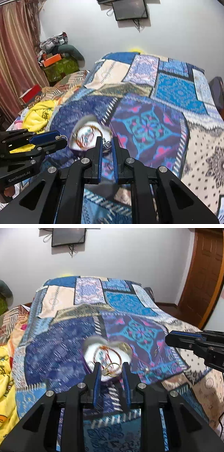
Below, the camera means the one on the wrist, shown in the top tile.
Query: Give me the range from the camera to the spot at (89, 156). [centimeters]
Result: The spot at (89, 156) sits about 8.3 cm away.
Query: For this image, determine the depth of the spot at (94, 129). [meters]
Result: Roughly 0.240 m from the viewpoint.
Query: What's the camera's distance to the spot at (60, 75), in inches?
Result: It's about 56.0 in away.
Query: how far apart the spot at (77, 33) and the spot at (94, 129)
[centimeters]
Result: About 172.2 cm, straight-line.
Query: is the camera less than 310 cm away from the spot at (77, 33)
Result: yes
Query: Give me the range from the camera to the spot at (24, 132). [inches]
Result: 5.7 in.
